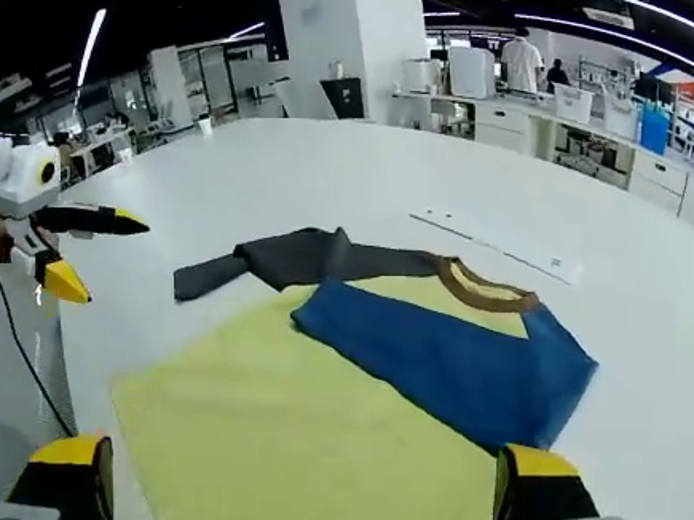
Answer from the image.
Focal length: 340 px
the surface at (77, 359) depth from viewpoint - 30.6 centimetres
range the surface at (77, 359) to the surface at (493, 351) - 48.2 centimetres
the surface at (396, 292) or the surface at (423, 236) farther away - the surface at (423, 236)
